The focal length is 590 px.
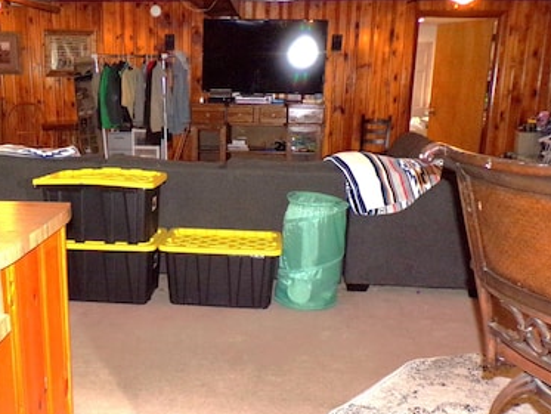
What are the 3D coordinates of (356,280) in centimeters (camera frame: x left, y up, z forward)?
(-47, -44, 355)

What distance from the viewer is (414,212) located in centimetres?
344

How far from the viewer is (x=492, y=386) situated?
2.50 m

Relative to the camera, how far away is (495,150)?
25.1 ft

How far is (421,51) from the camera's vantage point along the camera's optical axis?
9.89 m

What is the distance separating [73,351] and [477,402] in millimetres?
1730

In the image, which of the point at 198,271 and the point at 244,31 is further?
the point at 244,31

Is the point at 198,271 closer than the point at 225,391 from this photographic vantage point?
No

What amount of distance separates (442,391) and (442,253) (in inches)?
47.5

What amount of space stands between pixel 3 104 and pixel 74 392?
6066mm

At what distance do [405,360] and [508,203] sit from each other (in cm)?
178

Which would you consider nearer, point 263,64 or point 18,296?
point 18,296

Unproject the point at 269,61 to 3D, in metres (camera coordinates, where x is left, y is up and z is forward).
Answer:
(0.09, 1.73, 7.21)

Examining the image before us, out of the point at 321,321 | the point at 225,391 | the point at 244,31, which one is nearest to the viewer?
the point at 225,391

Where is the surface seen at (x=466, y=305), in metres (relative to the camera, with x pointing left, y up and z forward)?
(-1.07, -0.57, 3.48)

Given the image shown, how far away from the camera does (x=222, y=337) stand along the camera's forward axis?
2.82m

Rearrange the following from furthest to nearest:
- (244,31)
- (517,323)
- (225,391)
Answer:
(244,31)
(225,391)
(517,323)

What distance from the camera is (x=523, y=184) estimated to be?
101 cm

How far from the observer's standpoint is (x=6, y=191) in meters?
3.40

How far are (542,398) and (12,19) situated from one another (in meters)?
7.70

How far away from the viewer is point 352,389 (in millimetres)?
2401

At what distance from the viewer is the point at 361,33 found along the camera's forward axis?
7.46 m

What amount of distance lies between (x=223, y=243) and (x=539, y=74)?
5699 millimetres
